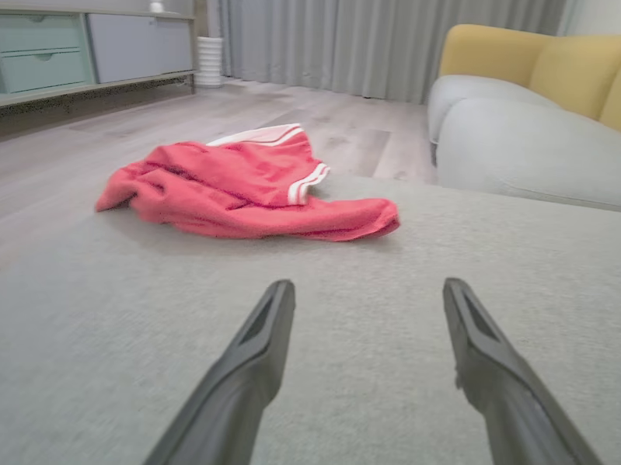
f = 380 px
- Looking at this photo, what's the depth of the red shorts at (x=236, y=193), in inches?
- approximately 14.3 in
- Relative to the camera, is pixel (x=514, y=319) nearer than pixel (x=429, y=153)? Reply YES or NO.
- YES
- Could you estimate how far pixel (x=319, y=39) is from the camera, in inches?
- approximately 140.3 in
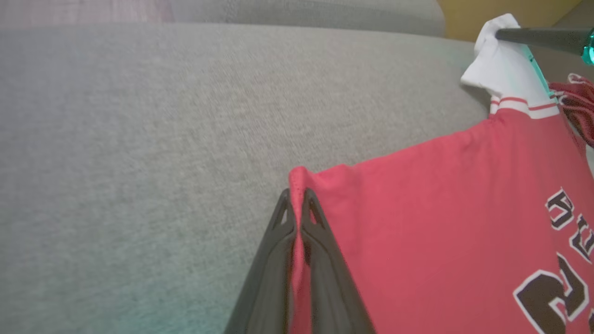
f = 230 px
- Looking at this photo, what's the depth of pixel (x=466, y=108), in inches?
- approximately 8.3 in
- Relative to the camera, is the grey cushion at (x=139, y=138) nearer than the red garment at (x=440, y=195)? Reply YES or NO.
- YES
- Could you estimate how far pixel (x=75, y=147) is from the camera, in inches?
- approximately 4.0 in
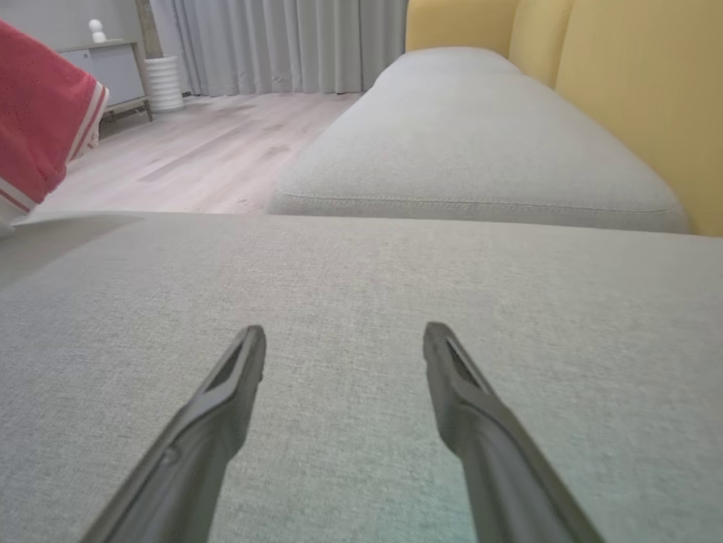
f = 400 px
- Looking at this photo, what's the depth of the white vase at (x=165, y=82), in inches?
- approximately 116.4 in
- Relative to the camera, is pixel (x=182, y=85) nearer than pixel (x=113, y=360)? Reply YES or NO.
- NO
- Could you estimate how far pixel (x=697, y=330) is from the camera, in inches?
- approximately 8.5 in
